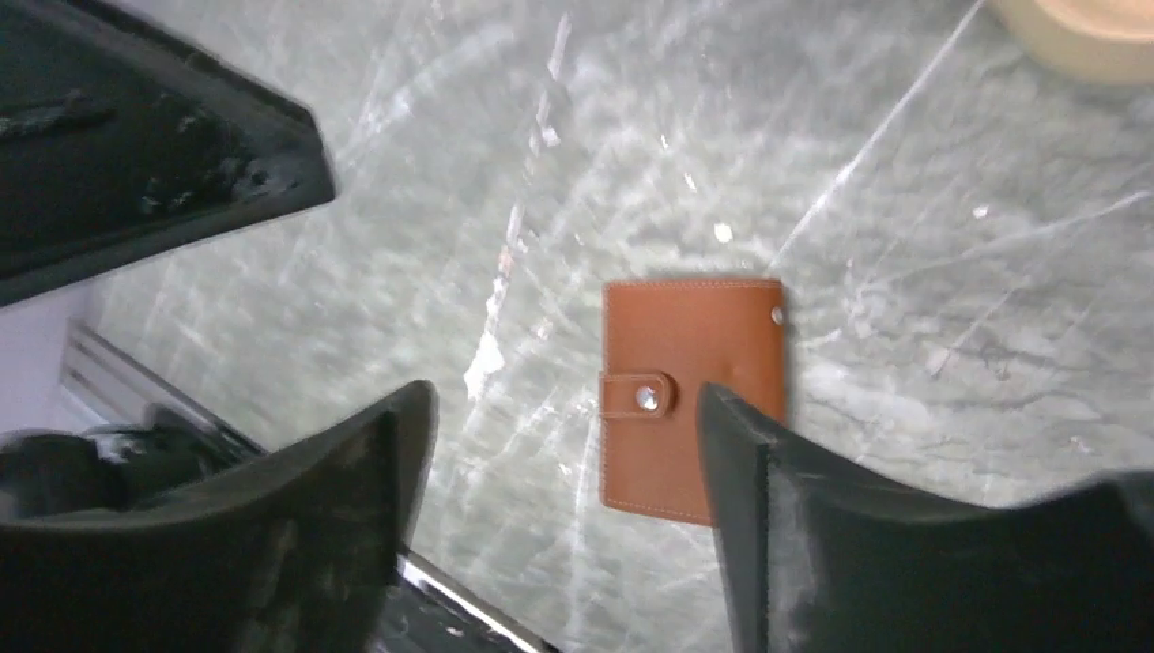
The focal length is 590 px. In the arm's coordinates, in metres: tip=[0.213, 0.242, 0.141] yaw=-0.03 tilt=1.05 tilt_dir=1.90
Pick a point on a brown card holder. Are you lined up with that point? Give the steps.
Brown card holder: pixel (694, 329)
Going straight down, the gripper lands at: (728, 386)
Offset right in the picture: about -0.009 m
Offset up in the picture: about 0.024 m
Picture right, in the arm's axes = (cos(yaw), sin(yaw)) = (cos(-0.03), sin(-0.03)) = (1.000, -0.030)
Picture up, in the arm's axes = (-sin(yaw), cos(yaw)) = (0.030, 1.000)
Move = offset right * picture right + offset up * picture up = -0.009 * (1.000, -0.030) + 0.024 * (0.030, 1.000) = (-0.008, 0.024) m
Goal = tip + move = (0.213, 0.242) + (-0.008, 0.024) = (0.205, 0.266) m
Distance to move = sqrt((-0.008)^2 + 0.024^2) = 0.025 m
Lined up (within 0.02 m)? 0.025 >= 0.02, so no
